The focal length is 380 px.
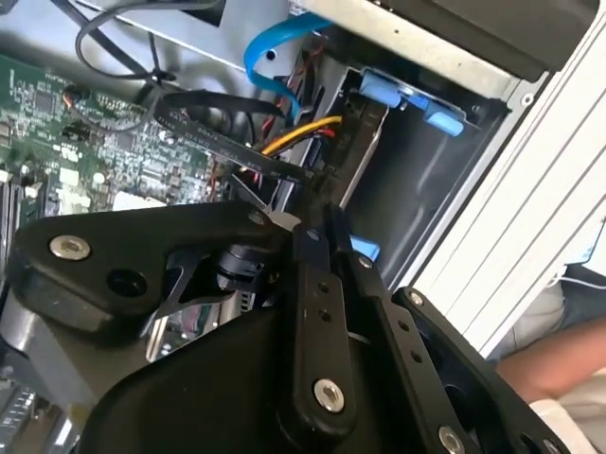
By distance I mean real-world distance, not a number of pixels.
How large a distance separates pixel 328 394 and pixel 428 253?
0.451 feet

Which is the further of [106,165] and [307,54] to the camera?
[106,165]

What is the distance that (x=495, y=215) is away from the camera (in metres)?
0.386

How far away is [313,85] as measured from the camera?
205 mm

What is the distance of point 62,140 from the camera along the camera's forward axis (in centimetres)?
28.6

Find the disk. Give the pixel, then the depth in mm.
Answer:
(365, 152), 175 mm

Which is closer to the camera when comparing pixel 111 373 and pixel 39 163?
pixel 111 373

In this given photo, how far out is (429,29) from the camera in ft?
0.441

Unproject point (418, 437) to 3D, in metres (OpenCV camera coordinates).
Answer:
(0.020, 0.036, 0.063)

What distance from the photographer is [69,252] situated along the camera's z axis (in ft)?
0.224

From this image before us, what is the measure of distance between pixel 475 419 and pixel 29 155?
339mm

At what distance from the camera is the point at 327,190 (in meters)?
0.164

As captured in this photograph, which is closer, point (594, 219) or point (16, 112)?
point (16, 112)

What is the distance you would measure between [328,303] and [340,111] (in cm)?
10.4

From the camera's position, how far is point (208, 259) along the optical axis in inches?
4.03

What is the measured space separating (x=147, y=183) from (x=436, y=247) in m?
0.235

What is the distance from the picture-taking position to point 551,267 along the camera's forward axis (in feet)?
1.411

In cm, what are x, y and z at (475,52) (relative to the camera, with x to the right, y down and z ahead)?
(6.5, -6.6, 13.9)
